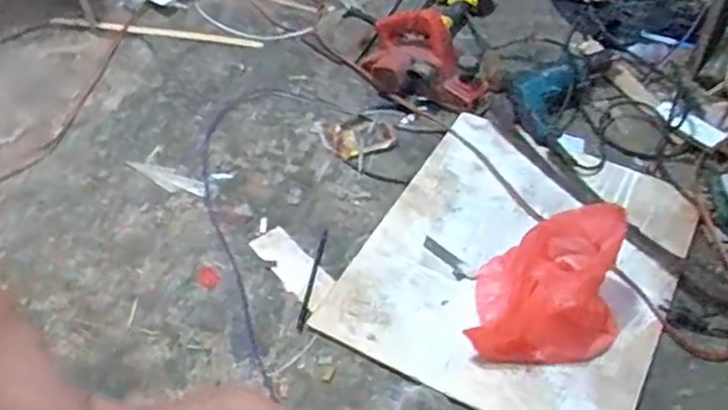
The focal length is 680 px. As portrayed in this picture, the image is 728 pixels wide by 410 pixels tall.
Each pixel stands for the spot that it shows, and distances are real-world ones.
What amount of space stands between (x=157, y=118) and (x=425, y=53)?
1.713ft

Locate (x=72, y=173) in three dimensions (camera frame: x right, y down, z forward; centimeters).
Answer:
(-52.1, -5.6, 121.2)

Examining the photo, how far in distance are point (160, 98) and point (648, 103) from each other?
3.003ft

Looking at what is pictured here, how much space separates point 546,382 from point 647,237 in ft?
0.98

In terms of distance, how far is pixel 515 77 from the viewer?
1253 millimetres

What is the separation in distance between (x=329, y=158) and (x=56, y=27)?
2.529 feet

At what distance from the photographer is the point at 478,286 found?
3.222 feet

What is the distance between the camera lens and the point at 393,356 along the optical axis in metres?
0.91

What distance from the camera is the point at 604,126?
47.33 inches

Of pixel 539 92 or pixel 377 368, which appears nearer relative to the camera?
pixel 377 368

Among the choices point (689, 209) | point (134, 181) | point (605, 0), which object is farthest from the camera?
point (605, 0)

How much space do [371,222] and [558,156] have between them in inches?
13.24

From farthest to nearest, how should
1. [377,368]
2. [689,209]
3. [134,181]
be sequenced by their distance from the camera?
1. [134,181]
2. [689,209]
3. [377,368]

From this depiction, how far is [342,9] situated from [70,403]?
1.32 metres

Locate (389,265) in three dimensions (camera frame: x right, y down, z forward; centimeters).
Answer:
(3.8, 9.0, 102.0)

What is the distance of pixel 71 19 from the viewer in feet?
4.98

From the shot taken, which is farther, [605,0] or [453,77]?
[605,0]

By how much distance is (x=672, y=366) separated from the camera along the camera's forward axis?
3.043 ft

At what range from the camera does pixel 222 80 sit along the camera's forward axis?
1378mm

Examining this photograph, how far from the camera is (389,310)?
3.163 ft

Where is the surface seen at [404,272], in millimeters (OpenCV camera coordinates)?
(60, 100, 1009)

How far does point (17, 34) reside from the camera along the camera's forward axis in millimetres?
1547
